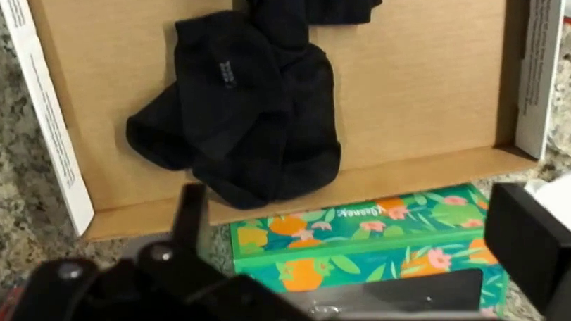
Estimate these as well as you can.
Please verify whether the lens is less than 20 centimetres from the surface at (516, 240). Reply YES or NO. YES
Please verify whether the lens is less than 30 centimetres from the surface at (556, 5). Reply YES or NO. NO
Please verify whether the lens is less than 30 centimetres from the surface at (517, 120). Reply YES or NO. NO
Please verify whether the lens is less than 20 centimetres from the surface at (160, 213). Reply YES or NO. NO
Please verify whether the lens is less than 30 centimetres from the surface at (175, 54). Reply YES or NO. NO
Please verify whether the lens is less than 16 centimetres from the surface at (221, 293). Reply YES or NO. YES
